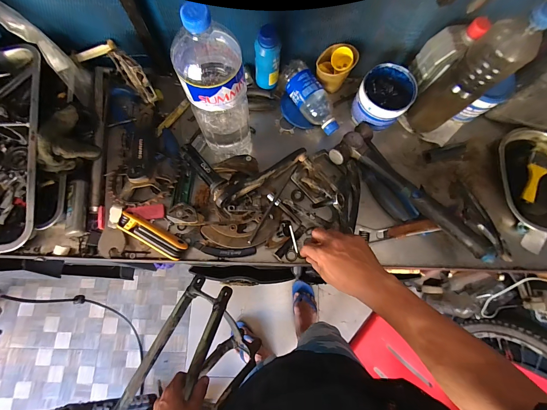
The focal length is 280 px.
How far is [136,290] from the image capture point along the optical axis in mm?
1293

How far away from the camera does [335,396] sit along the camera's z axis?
34.4 cm

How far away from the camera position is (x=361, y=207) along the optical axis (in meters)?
0.561

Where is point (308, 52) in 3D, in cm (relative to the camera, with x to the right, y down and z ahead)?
(6.9, -30.1, 54.9)

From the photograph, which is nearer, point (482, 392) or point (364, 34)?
point (482, 392)

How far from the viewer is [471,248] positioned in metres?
0.485

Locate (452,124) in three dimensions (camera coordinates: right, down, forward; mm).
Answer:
(390, -175, 603)

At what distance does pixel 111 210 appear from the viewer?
51.4cm

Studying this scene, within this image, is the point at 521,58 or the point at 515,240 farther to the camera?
the point at 515,240

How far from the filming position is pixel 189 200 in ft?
1.800

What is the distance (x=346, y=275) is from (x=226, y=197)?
0.783 feet

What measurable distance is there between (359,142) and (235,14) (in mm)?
323

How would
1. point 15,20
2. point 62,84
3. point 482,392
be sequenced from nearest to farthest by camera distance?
point 482,392
point 15,20
point 62,84

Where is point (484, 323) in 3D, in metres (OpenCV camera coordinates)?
(0.773, 0.435, 1.016)

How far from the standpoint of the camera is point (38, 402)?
116.1cm

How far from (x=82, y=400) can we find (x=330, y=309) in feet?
3.633

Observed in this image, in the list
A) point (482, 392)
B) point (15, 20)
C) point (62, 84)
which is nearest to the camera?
point (482, 392)

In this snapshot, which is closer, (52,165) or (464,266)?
(52,165)

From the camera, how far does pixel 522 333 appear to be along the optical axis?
90.0 cm

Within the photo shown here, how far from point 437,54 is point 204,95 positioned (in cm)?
42.2

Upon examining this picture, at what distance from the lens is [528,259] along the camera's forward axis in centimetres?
54.7

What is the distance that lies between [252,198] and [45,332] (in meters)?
1.312

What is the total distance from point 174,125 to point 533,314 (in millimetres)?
1430
